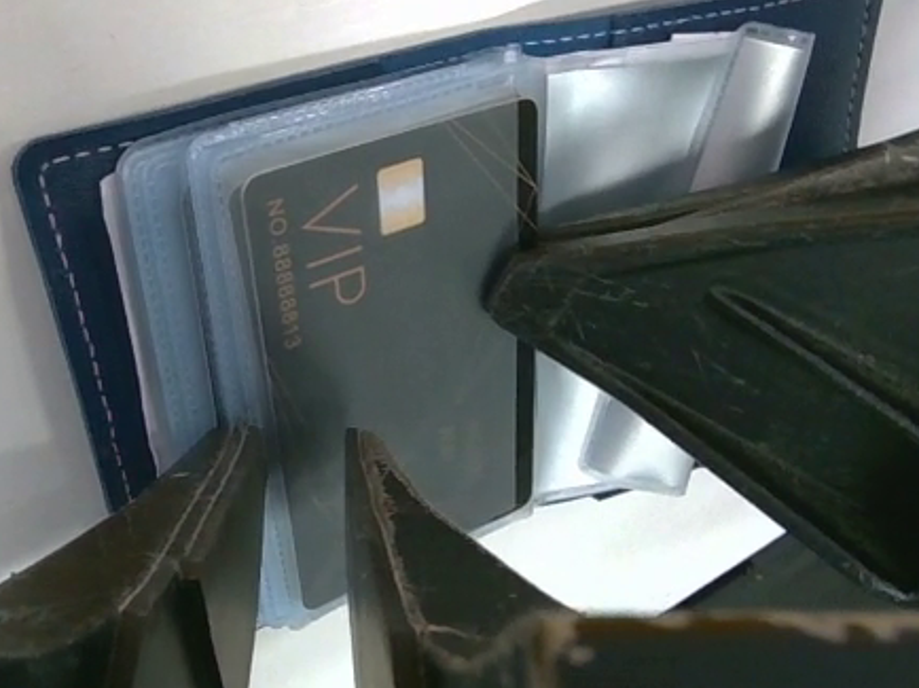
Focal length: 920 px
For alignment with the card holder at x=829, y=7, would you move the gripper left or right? right
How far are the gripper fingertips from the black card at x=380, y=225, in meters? 0.037 meters
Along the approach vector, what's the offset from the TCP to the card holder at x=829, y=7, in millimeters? 87 millimeters
